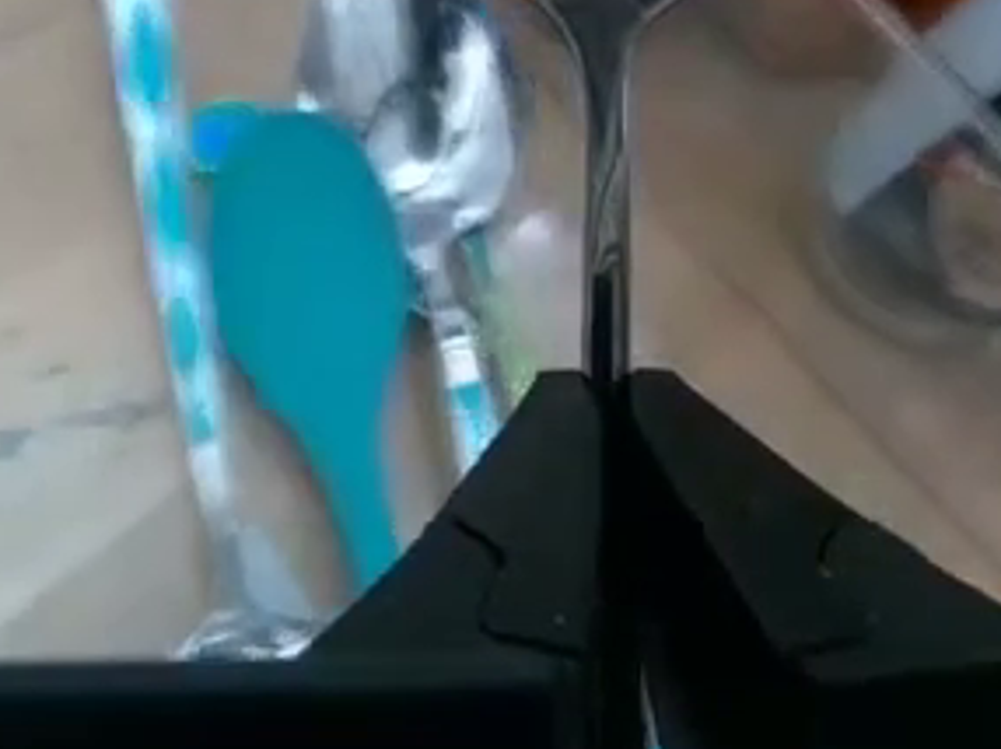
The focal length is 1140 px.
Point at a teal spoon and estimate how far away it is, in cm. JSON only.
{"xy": [306, 239], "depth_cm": 20.7}
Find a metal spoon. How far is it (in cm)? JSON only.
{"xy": [404, 57], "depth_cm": 21.0}
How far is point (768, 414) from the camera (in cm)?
23.1
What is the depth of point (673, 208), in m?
0.247
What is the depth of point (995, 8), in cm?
19.4
